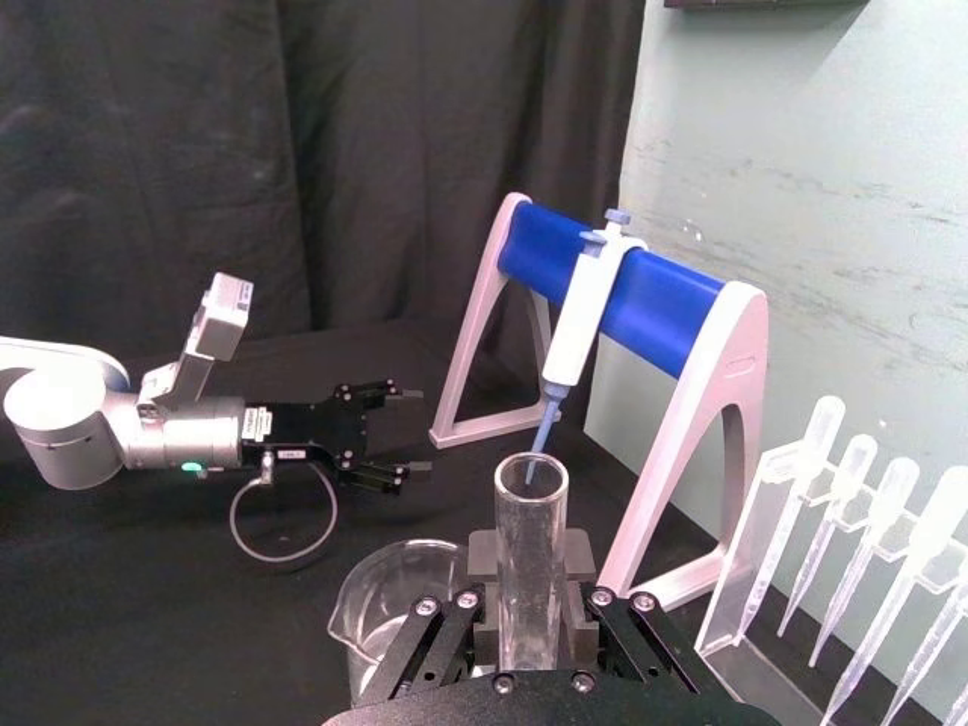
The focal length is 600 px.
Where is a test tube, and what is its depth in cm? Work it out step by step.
Position in the image: (525, 628)
Opposite edges: (498, 561), (563, 561)
Span in pixels = 563 - 498 = 65 px
Actual span ~ 1.5 cm
Depth = focal length * actual span / span in pixels = 600 * 1.5 / 65 = 13.8 cm
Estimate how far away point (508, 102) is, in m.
0.855
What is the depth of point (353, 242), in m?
0.883
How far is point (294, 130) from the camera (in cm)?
77.2
